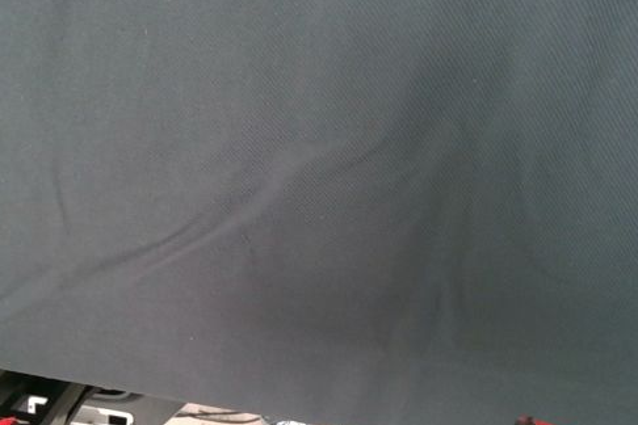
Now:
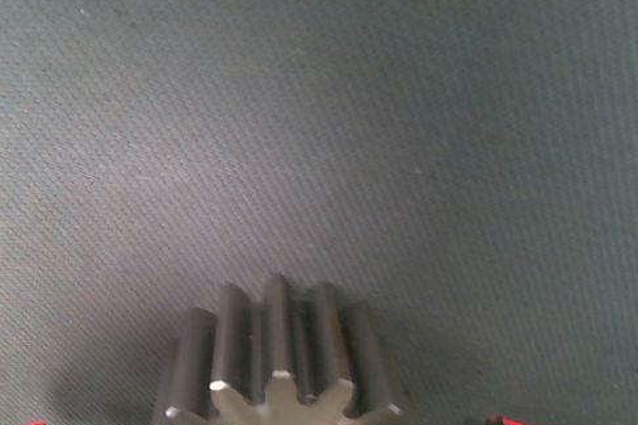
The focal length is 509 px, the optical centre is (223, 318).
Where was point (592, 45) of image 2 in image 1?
out of view
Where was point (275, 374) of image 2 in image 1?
out of view
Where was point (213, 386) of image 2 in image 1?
out of view
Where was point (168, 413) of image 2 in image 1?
out of view
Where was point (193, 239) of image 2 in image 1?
out of view
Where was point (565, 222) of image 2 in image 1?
out of view
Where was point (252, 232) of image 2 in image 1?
out of view
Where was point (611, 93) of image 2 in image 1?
out of view
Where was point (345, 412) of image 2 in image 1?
out of view
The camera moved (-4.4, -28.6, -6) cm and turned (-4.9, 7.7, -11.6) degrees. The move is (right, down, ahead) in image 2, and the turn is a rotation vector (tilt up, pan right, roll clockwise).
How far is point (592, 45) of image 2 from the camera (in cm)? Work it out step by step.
Same point in image 1: out of view, so can't triangulate
Depth by eye ≈ 6.3 cm
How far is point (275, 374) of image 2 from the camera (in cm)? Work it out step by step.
Same point in image 1: out of view, so can't triangulate
Depth by eye ≈ 7.0 cm
